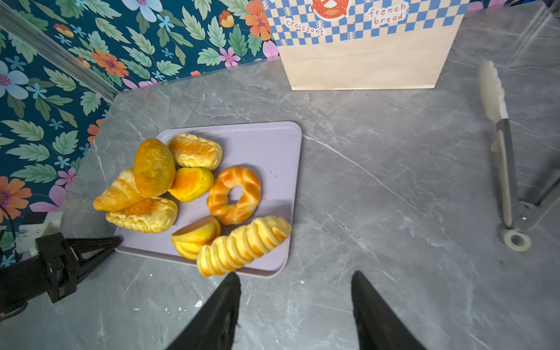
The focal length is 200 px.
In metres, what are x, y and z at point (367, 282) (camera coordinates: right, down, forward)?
(0.027, 0.039, 0.073)

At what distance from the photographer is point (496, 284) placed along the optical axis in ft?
0.77

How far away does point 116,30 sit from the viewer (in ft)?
1.66

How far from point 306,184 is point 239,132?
0.20 m

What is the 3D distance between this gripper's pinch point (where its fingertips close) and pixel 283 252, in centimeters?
23.0

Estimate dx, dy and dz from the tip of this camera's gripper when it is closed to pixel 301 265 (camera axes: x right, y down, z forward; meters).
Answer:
(0.014, 0.087, 0.203)

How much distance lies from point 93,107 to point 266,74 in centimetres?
61.8

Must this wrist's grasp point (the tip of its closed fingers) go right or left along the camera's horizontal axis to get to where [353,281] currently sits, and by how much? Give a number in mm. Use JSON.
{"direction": "right", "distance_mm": 25}

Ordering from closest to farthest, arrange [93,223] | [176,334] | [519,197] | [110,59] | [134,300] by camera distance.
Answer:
[519,197], [176,334], [134,300], [93,223], [110,59]

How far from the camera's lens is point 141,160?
1.098 feet

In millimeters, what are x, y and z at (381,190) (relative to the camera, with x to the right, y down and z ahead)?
(140, 31, 311)

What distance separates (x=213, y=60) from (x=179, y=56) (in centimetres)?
9.6

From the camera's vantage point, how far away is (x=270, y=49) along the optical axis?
1.716ft

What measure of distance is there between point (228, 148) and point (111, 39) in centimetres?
46.3

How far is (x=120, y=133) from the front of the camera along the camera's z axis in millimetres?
564

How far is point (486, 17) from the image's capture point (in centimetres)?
39.0

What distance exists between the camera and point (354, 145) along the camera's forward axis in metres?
0.35

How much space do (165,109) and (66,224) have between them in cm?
35.0

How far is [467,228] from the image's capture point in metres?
0.26

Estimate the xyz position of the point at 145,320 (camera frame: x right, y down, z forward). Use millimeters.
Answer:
(-251, 240, 332)

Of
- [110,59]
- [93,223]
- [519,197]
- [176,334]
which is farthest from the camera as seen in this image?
[110,59]

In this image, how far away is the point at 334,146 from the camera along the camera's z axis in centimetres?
36.5

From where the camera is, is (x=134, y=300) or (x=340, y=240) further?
(x=134, y=300)

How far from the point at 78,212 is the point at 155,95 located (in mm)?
346

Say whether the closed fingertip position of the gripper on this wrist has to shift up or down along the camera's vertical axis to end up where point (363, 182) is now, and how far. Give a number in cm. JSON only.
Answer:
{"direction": "up", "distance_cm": 3.1}

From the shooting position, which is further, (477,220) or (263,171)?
(263,171)
